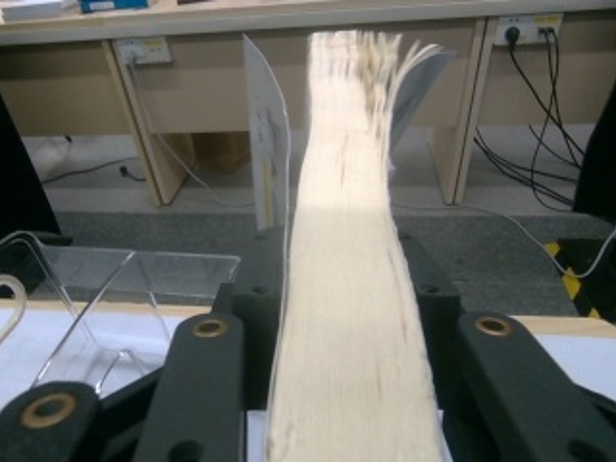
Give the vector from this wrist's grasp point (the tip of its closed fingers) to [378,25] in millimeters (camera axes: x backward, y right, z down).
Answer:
(-1138, 203, -617)

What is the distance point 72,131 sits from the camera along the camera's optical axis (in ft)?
5.154

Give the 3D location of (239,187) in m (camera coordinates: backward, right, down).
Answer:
(-1.828, -0.301, -0.190)

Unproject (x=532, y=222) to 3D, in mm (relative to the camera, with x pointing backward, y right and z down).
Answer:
(-1533, 804, -31)

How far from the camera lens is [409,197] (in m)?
1.704

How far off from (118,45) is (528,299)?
4.940 ft

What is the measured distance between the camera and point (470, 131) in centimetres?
145.0

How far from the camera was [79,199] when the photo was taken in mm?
1814

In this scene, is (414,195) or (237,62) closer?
(237,62)

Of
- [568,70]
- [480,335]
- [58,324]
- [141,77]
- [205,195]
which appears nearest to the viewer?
[480,335]

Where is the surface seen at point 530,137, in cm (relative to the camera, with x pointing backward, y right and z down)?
(-199.4, 103.7, -43.7)

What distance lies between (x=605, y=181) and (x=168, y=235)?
1.430 meters

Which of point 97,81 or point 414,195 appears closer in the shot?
point 97,81

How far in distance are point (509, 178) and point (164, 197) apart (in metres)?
1.438

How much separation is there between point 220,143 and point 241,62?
0.555 m

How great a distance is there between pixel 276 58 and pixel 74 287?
1.192 metres

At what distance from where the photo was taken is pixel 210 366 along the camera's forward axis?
0.059m

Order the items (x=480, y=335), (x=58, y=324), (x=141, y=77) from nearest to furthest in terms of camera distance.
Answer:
(x=480, y=335)
(x=58, y=324)
(x=141, y=77)

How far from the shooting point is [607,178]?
1.213m

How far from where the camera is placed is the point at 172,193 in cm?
178.4

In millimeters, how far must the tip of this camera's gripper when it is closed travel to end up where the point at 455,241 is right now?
1453

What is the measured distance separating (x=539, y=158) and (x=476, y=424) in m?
2.089

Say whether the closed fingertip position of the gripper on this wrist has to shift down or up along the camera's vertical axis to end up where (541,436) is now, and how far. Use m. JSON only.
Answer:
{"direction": "down", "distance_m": 0.017}

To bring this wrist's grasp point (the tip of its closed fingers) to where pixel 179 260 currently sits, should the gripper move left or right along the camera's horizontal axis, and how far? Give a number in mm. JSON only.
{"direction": "left", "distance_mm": 93}

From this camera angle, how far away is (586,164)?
1217 mm

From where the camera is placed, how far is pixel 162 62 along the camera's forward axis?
1374 millimetres

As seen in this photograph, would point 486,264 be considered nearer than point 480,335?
No
